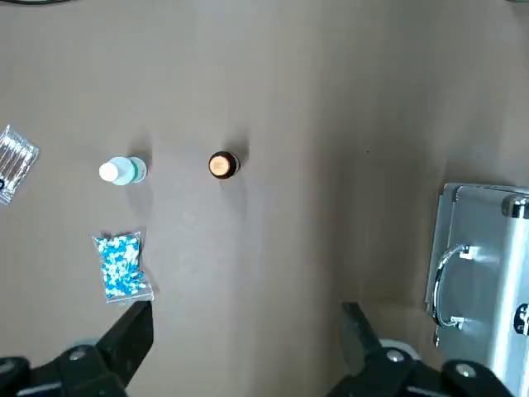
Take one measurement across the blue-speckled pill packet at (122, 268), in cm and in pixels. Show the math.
Actual size ~ 7.6 cm
Opposite edges: (101, 273), (139, 265)
Size in pixels = sqrt((139 - 101)**2 + (273 - 265)**2) = 39 px
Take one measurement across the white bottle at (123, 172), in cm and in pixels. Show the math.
Actual size ~ 4.4 cm
Opposite edges: (123, 157), (123, 184)
Size in pixels = 184 - 157 = 27 px
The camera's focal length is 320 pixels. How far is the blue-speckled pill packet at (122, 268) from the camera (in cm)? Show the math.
Distance from the camera = focal length * actual size / size in pixels = 320 * 7.6 / 39 = 62.4 cm
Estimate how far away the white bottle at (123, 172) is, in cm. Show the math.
Distance from the camera = focal length * actual size / size in pixels = 320 * 4.4 / 27 = 52.1 cm
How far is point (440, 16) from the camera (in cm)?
54.3
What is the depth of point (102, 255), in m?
0.594
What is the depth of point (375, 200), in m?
0.585
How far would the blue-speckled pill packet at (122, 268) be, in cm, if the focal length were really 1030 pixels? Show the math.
Distance from the camera = focal length * actual size / size in pixels = 1030 * 7.6 / 39 = 200.7 cm
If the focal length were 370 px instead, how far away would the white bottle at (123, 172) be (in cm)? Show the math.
Distance from the camera = focal length * actual size / size in pixels = 370 * 4.4 / 27 = 60.3 cm
